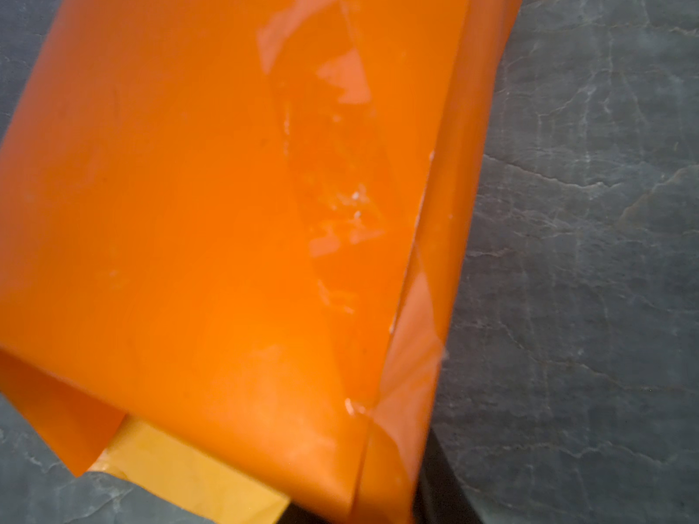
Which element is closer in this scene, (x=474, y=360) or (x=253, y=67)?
(x=253, y=67)

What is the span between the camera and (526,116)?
12.9 cm

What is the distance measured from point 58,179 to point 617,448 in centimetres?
19.0

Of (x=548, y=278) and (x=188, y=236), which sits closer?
(x=188, y=236)

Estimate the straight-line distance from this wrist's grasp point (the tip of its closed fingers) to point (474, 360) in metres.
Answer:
0.05

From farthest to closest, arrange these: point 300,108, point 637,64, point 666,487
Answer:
point 637,64 → point 666,487 → point 300,108

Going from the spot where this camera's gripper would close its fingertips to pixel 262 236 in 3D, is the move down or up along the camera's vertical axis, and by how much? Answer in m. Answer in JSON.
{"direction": "up", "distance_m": 0.052}

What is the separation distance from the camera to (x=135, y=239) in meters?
0.07

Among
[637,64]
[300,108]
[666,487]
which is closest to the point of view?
[300,108]

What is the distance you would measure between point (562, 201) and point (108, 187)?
15.5 centimetres

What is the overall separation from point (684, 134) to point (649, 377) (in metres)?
0.10

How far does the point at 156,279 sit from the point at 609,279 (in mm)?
151

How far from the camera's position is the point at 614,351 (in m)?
0.10

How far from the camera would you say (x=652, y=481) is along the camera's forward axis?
97mm

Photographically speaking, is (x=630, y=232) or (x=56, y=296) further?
(x=630, y=232)

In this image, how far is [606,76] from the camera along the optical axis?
0.12 meters

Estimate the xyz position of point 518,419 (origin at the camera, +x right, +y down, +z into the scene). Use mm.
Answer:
(67, 58, 111)

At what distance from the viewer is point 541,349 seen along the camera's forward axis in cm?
11.3

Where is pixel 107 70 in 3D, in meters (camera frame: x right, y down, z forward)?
(-0.060, -0.045, 0.079)

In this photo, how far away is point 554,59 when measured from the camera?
12.9 cm

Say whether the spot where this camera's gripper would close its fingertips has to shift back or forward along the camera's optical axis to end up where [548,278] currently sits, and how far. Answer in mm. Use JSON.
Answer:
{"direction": "forward", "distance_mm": 20}

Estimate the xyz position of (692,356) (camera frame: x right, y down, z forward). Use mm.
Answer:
(128, 33, 98)

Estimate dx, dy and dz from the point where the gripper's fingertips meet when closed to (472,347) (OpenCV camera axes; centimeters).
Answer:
(4.4, -1.4, 2.5)

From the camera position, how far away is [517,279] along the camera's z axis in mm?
119

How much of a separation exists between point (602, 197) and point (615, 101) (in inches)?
1.71

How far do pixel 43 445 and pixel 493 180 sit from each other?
262 mm

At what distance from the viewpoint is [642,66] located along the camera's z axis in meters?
0.12
